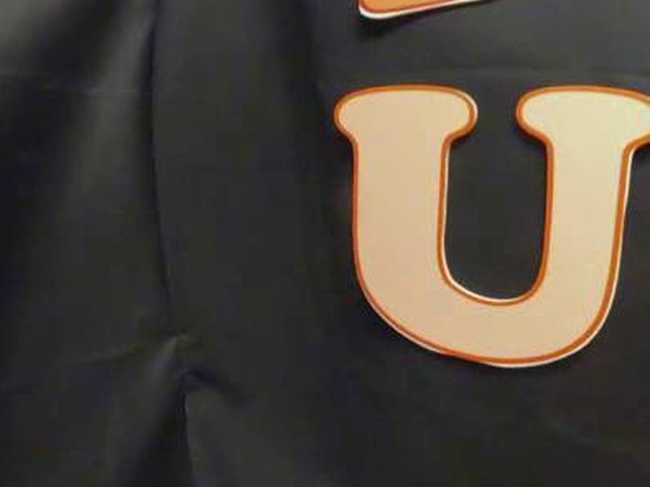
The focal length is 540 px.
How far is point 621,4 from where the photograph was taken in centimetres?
39.2

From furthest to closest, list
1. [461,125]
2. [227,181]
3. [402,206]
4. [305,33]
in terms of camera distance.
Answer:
[227,181] → [305,33] → [402,206] → [461,125]

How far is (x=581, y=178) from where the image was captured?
1.388 ft

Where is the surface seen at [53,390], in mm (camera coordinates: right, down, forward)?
(-339, 189, 561)

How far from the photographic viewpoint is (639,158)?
391 millimetres

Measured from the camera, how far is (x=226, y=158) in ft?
2.240

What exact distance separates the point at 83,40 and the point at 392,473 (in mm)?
761

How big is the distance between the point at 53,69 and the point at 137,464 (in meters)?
0.601

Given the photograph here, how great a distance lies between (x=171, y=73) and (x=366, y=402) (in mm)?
572

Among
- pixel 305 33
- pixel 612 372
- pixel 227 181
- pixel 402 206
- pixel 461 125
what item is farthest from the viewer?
pixel 227 181

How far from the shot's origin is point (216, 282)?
28.08 inches

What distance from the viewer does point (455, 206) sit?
0.509m

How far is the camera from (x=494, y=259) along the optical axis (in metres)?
0.486

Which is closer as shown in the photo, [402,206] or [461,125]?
[461,125]

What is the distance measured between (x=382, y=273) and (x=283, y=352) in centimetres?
22.1

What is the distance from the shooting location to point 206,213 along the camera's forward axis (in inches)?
27.62

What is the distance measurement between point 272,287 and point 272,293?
1.0 centimetres

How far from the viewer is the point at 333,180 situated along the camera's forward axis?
0.620 meters

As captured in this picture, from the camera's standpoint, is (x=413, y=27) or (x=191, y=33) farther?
(x=191, y=33)

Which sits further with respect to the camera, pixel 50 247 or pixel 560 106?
pixel 50 247

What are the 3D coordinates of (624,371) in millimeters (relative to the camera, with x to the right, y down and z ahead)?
(271, 127, 409)

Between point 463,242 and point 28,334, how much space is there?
0.502 metres

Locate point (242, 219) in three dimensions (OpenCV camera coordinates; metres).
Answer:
(-0.109, -0.037, 0.687)
